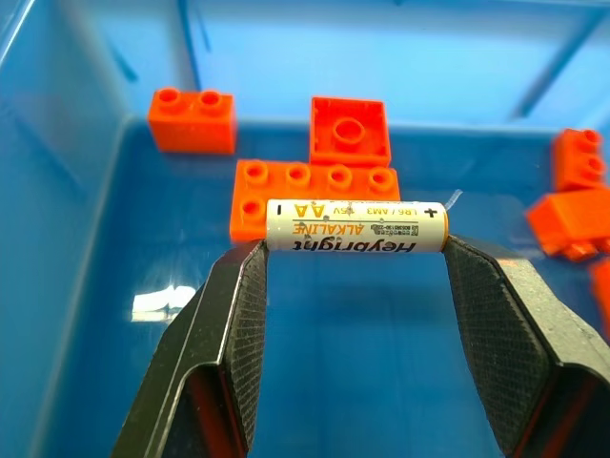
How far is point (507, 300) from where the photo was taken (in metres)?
0.069

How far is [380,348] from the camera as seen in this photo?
0.128 m

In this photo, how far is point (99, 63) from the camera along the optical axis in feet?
0.482

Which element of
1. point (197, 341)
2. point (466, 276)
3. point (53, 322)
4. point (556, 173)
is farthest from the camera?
point (556, 173)

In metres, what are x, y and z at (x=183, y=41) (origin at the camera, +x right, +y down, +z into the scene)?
(-0.045, -0.073, 0.145)

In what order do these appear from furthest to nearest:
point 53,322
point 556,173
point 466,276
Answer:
point 556,173 > point 53,322 > point 466,276

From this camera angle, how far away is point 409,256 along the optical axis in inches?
5.65

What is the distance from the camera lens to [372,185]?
138mm

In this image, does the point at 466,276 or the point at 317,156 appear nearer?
the point at 466,276

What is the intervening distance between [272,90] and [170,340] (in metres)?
0.128

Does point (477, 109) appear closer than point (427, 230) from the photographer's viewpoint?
No

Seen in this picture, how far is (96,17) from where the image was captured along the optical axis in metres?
0.136

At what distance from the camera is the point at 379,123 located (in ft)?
0.519

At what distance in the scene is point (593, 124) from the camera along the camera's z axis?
0.602 ft

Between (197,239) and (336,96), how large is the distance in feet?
0.268

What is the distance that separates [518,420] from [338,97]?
13.0cm

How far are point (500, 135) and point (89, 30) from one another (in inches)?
7.36

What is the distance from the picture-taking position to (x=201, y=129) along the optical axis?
15.0 cm

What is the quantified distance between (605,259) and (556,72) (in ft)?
0.272

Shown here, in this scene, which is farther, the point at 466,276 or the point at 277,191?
the point at 277,191

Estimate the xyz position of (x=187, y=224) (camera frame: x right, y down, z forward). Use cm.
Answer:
(-4.4, -0.2, 14.7)

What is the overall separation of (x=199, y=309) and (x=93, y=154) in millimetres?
107

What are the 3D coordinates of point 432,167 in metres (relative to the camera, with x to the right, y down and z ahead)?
(0.061, -0.028, 0.172)
